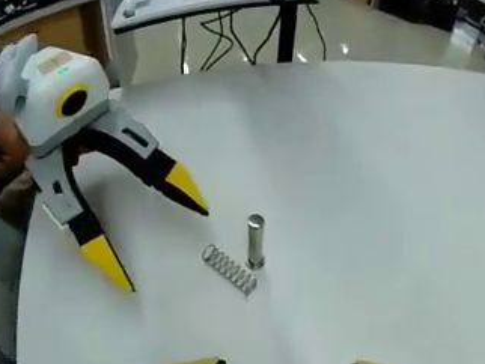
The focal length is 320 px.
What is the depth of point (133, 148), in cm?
23.2
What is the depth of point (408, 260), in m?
0.28
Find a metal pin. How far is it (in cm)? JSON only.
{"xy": [256, 223], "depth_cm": 22.4}
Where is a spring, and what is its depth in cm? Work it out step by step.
Location: (213, 256)
Edge pixels: (204, 249), (254, 288)
Size in pixels = sqrt((254 - 204)^2 + (288 - 249)^2) = 63 px
Physical size: about 5.3 cm
Depth = focal length * physical size / size in pixels = 320 * 5.3 / 63 = 26.9 cm
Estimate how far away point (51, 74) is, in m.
0.15
